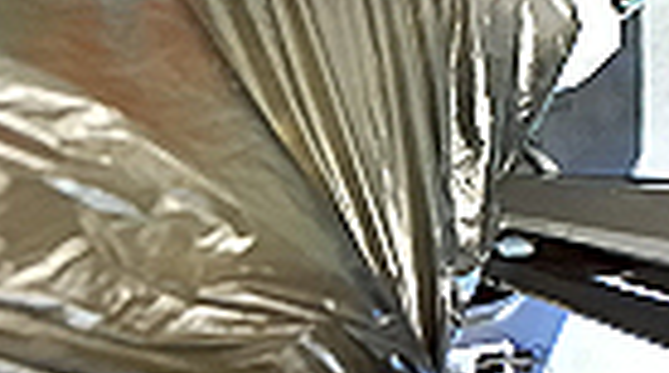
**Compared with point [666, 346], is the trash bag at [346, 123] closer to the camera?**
Yes

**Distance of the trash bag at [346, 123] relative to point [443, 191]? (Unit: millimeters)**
Estimated: 39 millimeters.

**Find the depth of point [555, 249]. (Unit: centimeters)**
Its depth is about 24.9 centimeters.

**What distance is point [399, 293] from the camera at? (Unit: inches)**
Point [399, 293] sits about 5.3 inches away.

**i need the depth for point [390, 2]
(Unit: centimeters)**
I'd estimate 13.9 centimeters.

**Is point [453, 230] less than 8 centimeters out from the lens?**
No

